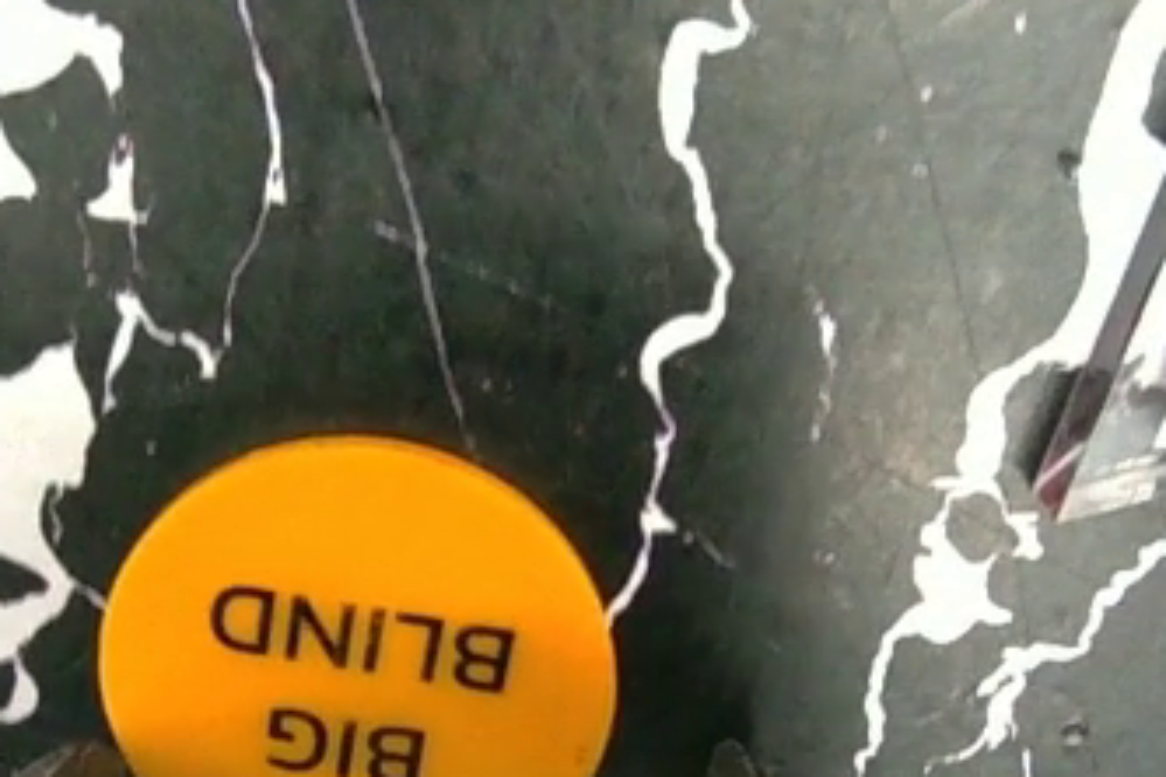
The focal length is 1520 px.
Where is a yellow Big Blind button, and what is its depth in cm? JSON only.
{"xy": [355, 621], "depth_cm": 14.0}
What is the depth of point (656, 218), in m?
0.127
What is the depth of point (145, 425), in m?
0.136
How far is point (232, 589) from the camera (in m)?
0.139
